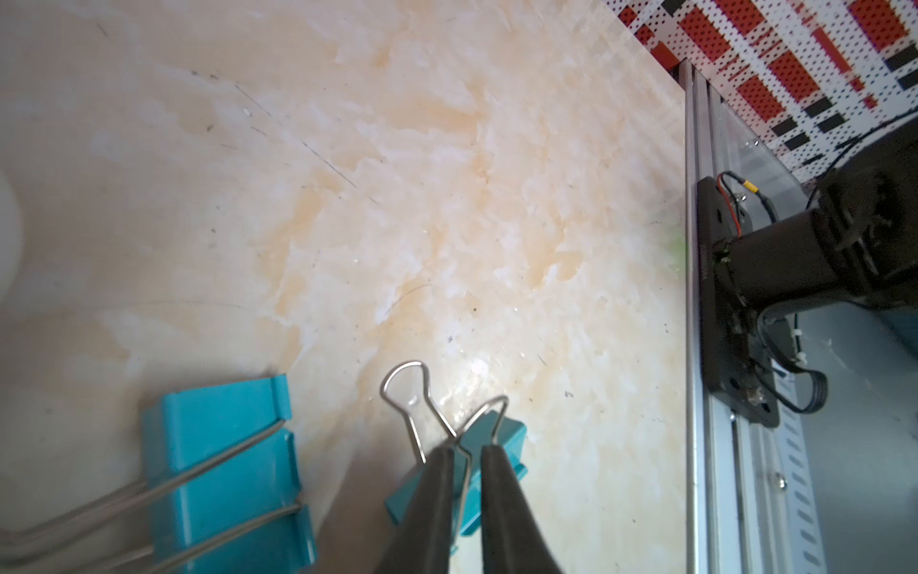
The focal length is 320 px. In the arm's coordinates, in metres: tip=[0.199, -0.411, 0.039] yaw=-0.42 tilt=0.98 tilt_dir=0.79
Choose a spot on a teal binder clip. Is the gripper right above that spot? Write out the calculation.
Teal binder clip: at (511, 435)
Going straight down, the gripper lands at: (429, 460)
Offset right in the image ≈ 0.023 m
Offset up in the image ≈ 0.008 m
Image right, in the arm's axes = (cos(yaw), sin(yaw)) = (cos(-0.42), sin(-0.42)) = (0.913, -0.408)
Image up, in the arm's axes = (-sin(yaw), cos(yaw)) = (0.408, 0.913)
Move = offset right × image right + offset up × image up = 0.023 × (0.913, -0.408) + 0.008 × (0.408, 0.913) = (0.024, -0.002) m
New position = tip + move = (0.199, -0.411) + (0.024, -0.002) = (0.223, -0.413) m
Length of the move = √(0.024² + (-0.002)²) = 0.024 m
Lined up (within 0.02 m)? 0.024 ≥ 0.02, so no
